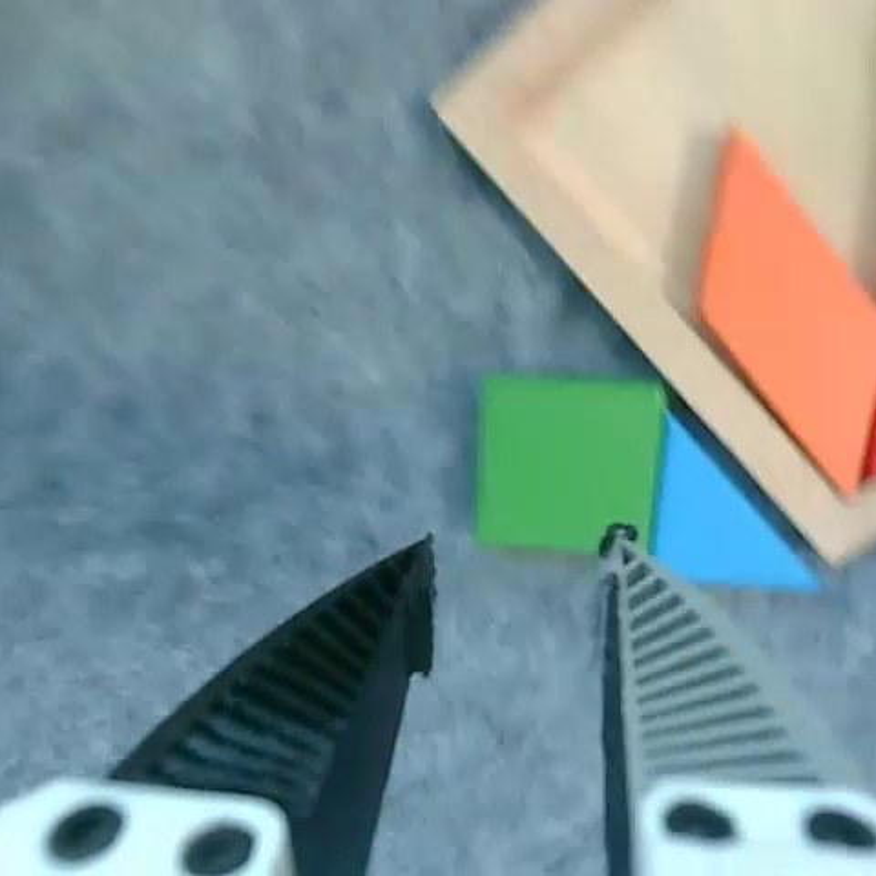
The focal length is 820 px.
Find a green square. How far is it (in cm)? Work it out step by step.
Location: (570, 448)
Opposite edges: (481, 460), (658, 470)
Span in the image = √((658 − 481)² + (470 − 460)²) = 177 px
Real span ≈ 3.5 cm
Distance = focal length × real span / span in the image = 820 × 3.5 / 177 = 16.2 cm
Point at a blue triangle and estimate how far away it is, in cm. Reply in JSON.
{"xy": [712, 537], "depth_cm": 16.6}
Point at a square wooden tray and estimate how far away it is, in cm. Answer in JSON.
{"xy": [599, 110], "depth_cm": 16.0}
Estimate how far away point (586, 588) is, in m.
0.180
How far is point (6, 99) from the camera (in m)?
0.173
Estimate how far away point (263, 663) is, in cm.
9.8
